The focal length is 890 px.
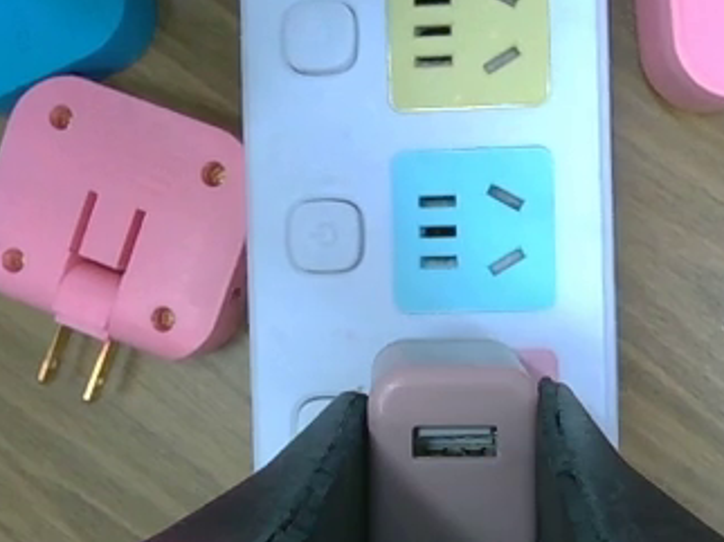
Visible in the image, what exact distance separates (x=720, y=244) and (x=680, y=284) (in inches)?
0.51

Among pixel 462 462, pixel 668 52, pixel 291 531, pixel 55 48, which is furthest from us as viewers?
pixel 55 48

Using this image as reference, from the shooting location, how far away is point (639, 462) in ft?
0.655

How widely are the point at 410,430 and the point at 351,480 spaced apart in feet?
0.043

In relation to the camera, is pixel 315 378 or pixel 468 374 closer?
pixel 468 374

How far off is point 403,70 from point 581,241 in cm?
4.8

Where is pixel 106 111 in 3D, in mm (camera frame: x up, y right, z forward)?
(36, -58, 214)

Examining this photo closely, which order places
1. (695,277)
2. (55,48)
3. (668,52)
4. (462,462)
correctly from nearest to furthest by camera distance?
(462,462), (668,52), (695,277), (55,48)

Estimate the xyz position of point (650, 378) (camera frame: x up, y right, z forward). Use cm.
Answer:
(-2.5, 6.7, 19.9)

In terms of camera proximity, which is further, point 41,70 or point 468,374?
point 41,70

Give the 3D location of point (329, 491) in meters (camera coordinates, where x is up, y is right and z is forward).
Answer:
(-0.025, -0.004, 0.103)

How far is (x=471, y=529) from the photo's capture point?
0.127 metres

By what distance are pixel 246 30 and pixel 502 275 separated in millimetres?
72

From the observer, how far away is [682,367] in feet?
0.646

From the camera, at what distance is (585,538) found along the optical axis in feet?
0.272

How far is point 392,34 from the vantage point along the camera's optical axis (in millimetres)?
177

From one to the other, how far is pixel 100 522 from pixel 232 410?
4.6cm

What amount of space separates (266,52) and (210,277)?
0.054 metres

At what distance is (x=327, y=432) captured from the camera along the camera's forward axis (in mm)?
122

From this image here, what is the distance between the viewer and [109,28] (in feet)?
0.709

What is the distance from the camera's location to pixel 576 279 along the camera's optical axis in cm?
16.8

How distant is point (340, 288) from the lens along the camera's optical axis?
0.582ft

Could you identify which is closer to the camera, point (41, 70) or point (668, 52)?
point (668, 52)
